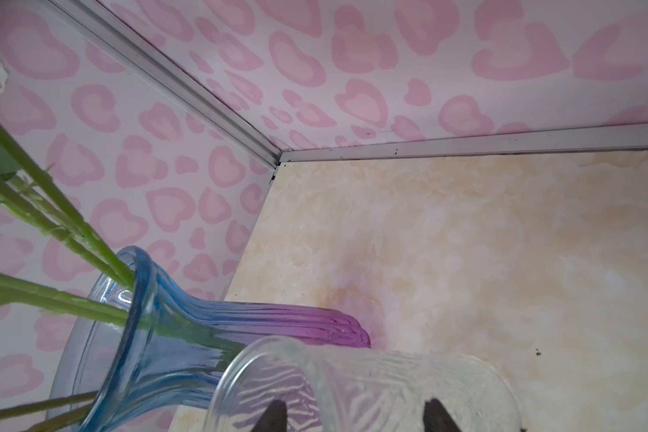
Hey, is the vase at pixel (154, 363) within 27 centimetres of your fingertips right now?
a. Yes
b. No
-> a
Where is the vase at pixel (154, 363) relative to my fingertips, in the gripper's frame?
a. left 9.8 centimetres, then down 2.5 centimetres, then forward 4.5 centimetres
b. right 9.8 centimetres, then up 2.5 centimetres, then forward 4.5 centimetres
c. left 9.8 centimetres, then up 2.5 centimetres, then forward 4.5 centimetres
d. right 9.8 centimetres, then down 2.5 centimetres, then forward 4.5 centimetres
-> a
